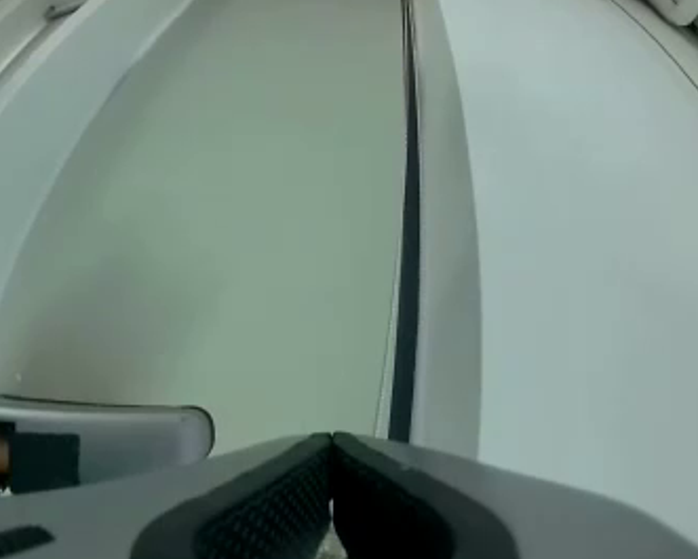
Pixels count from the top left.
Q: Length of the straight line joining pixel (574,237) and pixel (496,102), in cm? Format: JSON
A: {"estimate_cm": 19.3}
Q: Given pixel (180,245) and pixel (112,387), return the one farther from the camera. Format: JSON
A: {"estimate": "pixel (180,245)"}
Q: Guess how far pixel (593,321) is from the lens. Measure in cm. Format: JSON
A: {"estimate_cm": 24.6}
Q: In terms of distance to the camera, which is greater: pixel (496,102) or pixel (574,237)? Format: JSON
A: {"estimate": "pixel (496,102)"}
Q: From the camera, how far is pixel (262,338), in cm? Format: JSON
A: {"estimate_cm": 41.6}
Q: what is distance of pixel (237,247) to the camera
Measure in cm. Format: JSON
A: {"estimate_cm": 46.6}
